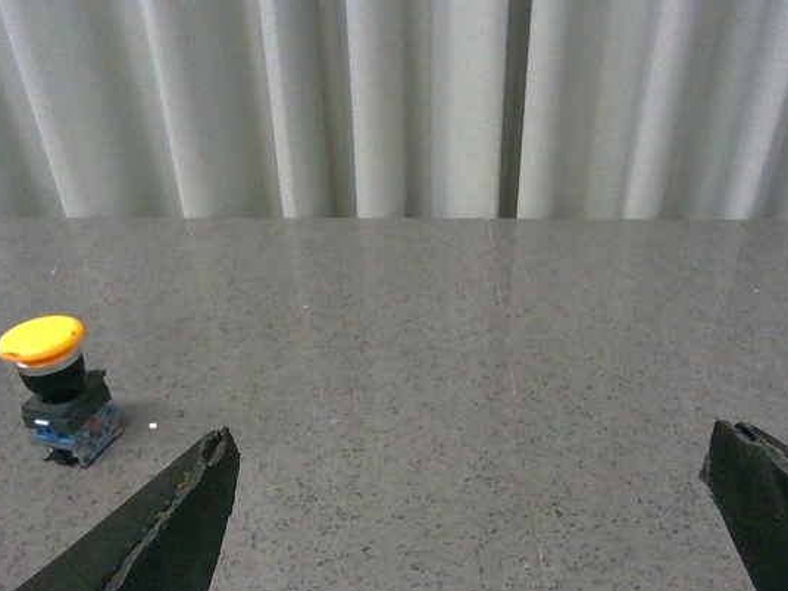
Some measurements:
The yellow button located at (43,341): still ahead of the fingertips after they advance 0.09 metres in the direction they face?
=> yes
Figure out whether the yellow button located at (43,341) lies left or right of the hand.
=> left
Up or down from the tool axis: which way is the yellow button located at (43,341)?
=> down
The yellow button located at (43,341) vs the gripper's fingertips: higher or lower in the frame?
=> higher
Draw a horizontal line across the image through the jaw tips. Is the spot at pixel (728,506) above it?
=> no
